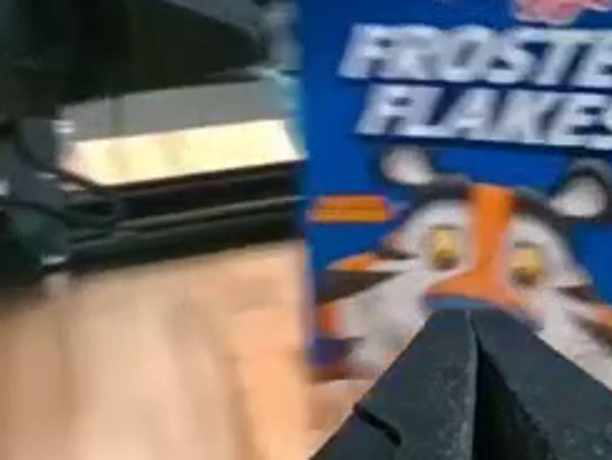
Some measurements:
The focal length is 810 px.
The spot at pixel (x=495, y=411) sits 8.4 cm from the camera.
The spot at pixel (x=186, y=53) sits 21.7 cm from the camera.
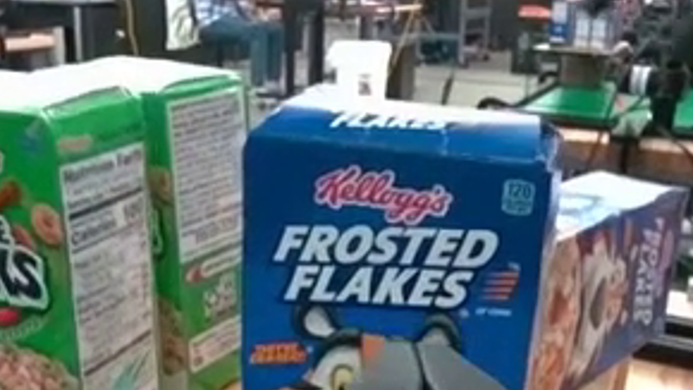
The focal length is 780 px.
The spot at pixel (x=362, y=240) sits 18.7 cm from the camera.
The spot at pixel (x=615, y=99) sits 196.6 cm from the camera.
